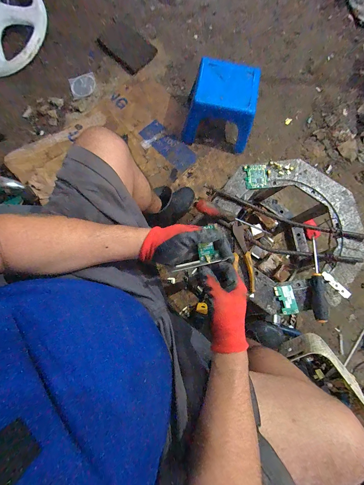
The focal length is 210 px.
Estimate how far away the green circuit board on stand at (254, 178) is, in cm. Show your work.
Edge pixels: (256, 164), (256, 189)
Physical size ≈ 6.8 cm
Apparent size = 189 − 164 = 25 px
Depth = focal length × physical size ÷ apparent size = 210 × 6.8 ÷ 25 = 57.1 cm
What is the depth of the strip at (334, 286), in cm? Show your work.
Edge pixels: (322, 272), (349, 297)
Physical size ≈ 9.1 cm
Apparent size = √((349 − 322)² + (297 − 272)²) = 37 px
Depth = focal length × physical size ÷ apparent size = 210 × 9.1 ÷ 37 = 51.6 cm
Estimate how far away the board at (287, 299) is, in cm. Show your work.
Edge pixels: (281, 285), (290, 315)
Physical size ≈ 7.4 cm
Apparent size = √((290 − 281)² + (315 − 285)²) = 31 px
Depth = focal length × physical size ÷ apparent size = 210 × 7.4 ÷ 31 = 50.1 cm
